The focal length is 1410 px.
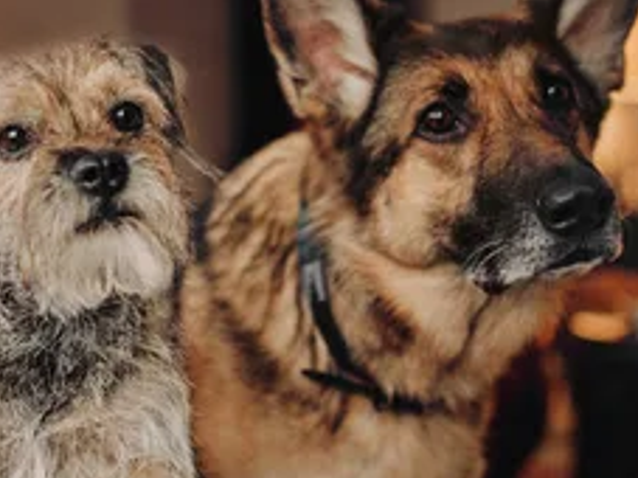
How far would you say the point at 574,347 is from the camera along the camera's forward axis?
3.12 metres

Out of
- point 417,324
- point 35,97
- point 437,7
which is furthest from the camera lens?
point 437,7

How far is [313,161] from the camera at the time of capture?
3.22ft

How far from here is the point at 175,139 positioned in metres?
0.85

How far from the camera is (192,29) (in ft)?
21.9

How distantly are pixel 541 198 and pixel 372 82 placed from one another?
150 millimetres

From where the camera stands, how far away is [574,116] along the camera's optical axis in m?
0.93

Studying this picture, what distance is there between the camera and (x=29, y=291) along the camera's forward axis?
810mm

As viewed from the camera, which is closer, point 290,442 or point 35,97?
point 35,97

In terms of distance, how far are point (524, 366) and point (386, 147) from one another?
221 cm

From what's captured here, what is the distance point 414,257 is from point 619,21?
0.69 feet

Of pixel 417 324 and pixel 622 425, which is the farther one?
pixel 622 425

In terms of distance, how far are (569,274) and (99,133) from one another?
301 mm

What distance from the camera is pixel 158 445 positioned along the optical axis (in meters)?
0.86

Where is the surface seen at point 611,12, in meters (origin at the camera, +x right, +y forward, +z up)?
(0.20, 0.95, 0.15)

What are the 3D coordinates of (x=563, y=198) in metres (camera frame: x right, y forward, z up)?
(0.14, 0.83, 0.02)

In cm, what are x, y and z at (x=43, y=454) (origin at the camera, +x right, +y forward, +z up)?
(-16, 84, -13)

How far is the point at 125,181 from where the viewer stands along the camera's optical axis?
0.78 metres

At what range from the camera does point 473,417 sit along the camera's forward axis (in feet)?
3.34

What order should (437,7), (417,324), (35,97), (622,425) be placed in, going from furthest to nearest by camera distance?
(437,7) → (622,425) → (417,324) → (35,97)

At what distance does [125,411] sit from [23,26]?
554 centimetres

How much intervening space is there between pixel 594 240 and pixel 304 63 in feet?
0.75
